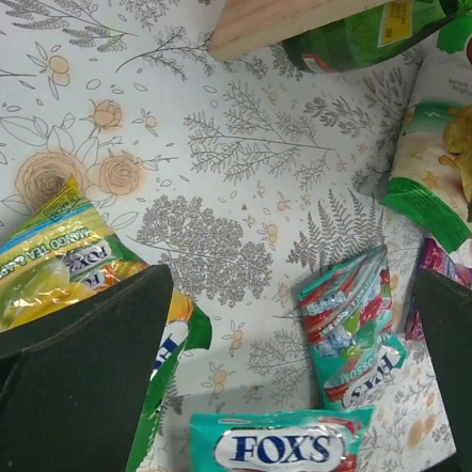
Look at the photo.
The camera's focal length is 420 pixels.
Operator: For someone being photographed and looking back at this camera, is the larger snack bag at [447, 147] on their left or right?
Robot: left
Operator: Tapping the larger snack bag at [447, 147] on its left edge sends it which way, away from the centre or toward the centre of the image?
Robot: away from the centre
